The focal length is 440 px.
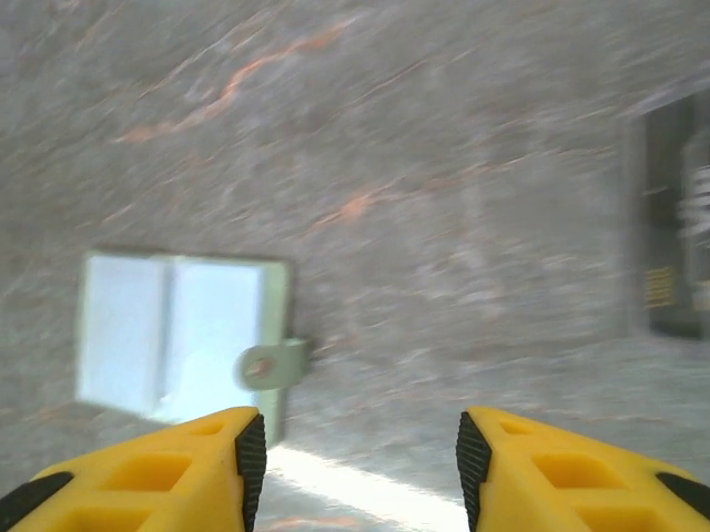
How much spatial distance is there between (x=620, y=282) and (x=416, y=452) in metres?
0.13

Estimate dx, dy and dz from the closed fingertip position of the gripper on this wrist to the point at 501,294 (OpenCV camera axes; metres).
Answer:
(0.068, -0.020, 0.113)

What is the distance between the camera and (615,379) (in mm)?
189

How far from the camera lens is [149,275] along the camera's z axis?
0.27m

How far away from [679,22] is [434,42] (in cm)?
10.7

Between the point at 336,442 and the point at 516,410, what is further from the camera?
the point at 336,442

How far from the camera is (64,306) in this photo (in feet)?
1.00

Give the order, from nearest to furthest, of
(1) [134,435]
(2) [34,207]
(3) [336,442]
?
(3) [336,442], (1) [134,435], (2) [34,207]

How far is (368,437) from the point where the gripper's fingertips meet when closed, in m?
0.14

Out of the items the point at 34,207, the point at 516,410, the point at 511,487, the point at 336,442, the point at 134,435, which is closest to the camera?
the point at 511,487

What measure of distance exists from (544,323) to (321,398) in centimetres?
12.1

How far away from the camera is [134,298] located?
274mm

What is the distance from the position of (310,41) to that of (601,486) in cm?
25.3

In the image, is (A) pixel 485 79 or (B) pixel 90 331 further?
(B) pixel 90 331

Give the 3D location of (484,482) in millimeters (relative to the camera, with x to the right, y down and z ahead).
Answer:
(22, 39, 76)

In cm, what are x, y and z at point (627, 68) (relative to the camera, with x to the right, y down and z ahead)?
(12.1, -8.7, 19.3)

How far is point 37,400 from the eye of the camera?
310 mm

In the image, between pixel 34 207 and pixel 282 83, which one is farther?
pixel 34 207

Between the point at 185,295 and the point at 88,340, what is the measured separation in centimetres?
8.9

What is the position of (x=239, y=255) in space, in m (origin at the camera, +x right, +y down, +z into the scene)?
(-0.072, -0.004, 0.258)

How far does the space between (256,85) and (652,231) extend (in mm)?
220

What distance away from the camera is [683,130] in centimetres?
16.4

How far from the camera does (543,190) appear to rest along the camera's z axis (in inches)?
7.98

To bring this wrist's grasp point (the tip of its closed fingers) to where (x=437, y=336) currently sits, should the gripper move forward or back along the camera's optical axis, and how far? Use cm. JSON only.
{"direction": "forward", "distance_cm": 12.3}

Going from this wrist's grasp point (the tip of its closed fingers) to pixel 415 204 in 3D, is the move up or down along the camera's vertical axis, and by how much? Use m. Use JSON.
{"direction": "up", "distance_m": 0.065}

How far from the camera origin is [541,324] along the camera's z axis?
20.0 centimetres

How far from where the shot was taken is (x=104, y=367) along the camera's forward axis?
11.09 inches
